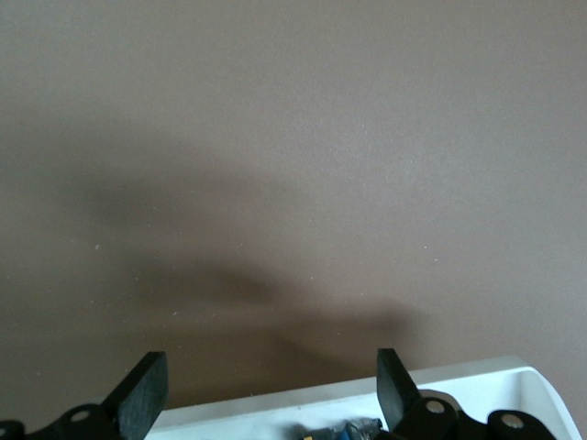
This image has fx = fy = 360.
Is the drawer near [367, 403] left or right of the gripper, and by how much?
Right 4.4 cm
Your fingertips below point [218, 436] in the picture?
No
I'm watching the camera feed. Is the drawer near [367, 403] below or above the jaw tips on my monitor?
Below
